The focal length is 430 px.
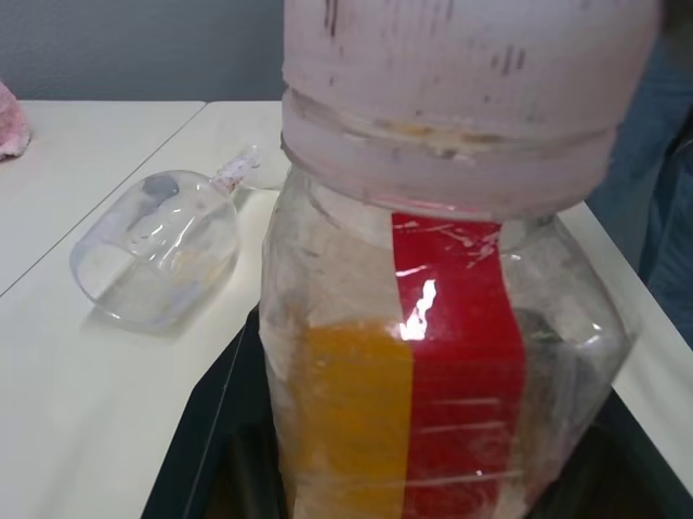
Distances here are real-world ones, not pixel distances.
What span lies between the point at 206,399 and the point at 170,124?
0.51m

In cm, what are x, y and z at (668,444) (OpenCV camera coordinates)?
(14.1, 8.1, 18.7)

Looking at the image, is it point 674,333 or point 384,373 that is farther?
point 674,333

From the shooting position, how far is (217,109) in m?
0.54

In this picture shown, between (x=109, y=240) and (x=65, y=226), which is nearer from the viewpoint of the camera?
(x=109, y=240)

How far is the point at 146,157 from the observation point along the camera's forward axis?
433 millimetres

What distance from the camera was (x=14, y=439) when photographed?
192mm

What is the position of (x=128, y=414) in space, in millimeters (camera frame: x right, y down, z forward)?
(-105, 73, 202)

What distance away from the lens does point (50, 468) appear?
7.12 inches

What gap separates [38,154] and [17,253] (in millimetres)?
200

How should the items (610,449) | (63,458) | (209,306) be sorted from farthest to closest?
(209,306), (63,458), (610,449)

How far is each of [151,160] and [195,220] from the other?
0.718 ft

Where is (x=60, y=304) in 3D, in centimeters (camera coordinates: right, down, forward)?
(-17.9, 2.6, 26.3)

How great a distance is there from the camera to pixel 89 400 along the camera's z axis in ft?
0.68

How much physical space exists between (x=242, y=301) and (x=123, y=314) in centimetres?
6.6

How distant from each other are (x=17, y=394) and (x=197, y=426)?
0.21 m

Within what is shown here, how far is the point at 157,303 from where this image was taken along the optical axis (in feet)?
0.82

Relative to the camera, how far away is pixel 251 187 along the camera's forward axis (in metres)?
0.37

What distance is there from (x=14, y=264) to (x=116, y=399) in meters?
0.16

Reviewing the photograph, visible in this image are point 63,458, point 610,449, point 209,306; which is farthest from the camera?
point 209,306

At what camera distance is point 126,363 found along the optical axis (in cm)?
22.6

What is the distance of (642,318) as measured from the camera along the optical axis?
248 mm

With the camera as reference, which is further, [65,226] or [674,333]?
[65,226]
